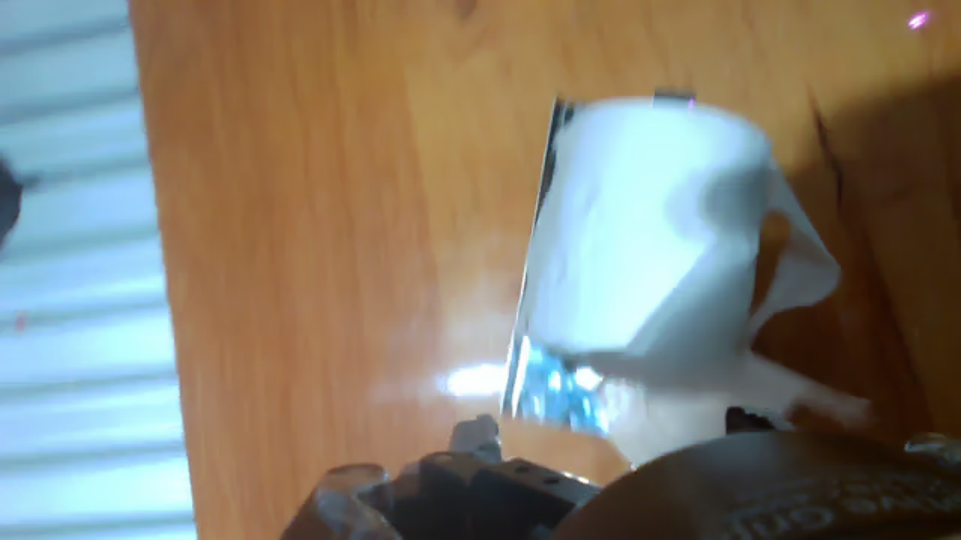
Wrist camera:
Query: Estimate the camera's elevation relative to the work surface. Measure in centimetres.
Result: 38 cm
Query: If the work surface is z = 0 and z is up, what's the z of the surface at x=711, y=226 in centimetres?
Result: 11 cm
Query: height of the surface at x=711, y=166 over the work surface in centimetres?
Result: 10 cm
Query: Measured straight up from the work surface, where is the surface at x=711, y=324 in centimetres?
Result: 10 cm
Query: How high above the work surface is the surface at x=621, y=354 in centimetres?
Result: 11 cm
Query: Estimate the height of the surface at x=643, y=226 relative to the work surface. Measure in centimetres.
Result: 11 cm
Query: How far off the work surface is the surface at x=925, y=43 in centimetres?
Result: 0 cm
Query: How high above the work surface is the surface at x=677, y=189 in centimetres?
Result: 11 cm
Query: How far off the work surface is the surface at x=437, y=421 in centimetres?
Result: 0 cm
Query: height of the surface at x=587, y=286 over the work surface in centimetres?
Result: 10 cm
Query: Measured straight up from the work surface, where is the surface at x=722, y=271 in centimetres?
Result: 10 cm
